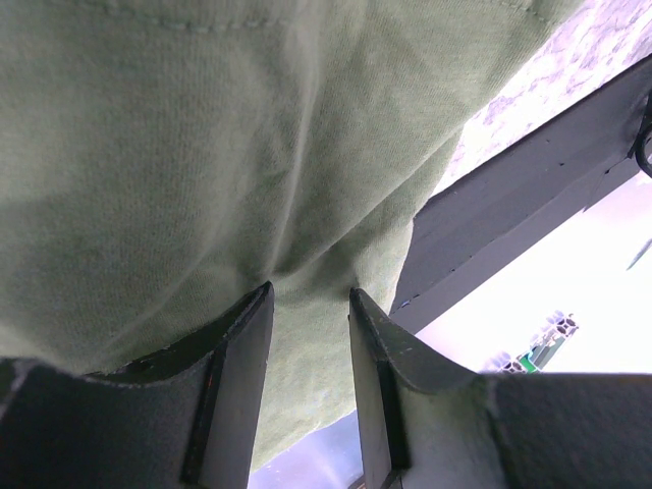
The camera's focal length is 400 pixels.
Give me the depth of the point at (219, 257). Approximately 11.8 cm.
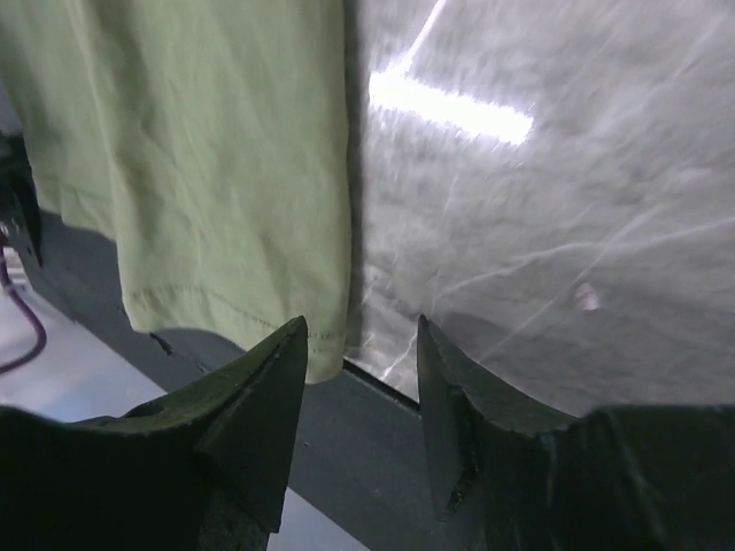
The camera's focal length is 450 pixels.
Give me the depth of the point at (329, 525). Approximately 26.5 cm.
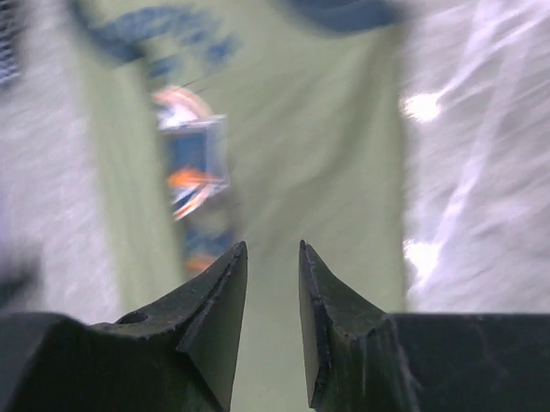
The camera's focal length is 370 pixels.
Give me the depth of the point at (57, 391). Approximately 3.4 cm.
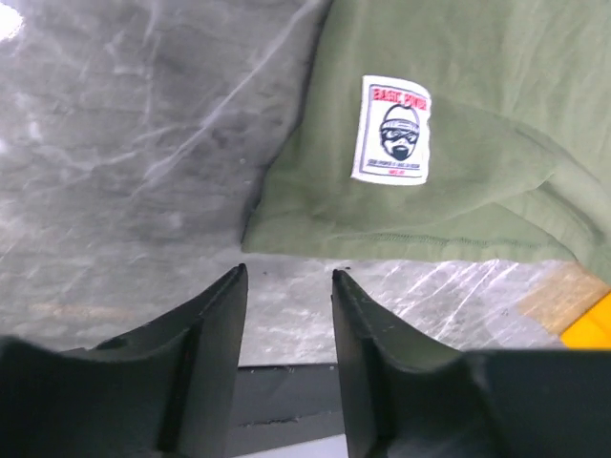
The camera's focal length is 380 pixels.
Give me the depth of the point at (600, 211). Approximately 29.0 cm.
